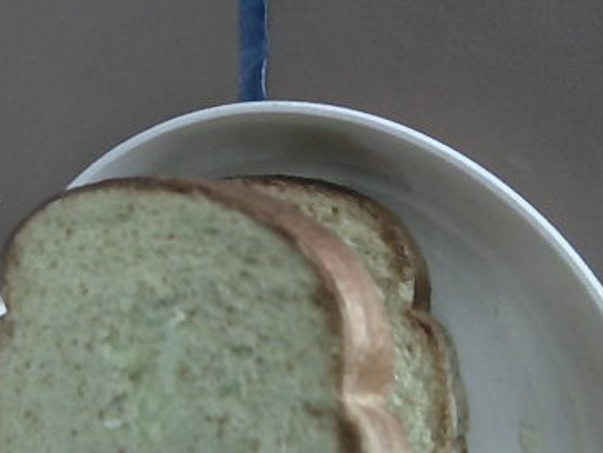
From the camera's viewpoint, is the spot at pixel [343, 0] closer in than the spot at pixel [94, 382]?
No

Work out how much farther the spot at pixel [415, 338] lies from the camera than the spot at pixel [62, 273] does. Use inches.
Around 1.0 inches

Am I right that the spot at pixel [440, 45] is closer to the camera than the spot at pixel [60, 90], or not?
Yes

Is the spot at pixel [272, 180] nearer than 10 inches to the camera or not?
Yes

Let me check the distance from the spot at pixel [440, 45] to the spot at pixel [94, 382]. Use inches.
Around 5.1 inches

